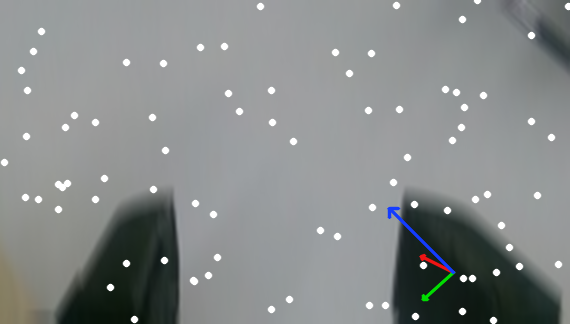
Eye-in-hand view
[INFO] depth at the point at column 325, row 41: 32.3 centimetres.
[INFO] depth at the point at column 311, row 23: 33.0 centimetres.
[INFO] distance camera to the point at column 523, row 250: 26.5 centimetres.
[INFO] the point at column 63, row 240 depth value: 23.5 centimetres.
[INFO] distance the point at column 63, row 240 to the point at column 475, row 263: 19.6 centimetres.
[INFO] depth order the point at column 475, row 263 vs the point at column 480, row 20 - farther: The point at column 480, row 20.
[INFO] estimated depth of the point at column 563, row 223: 27.7 centimetres.
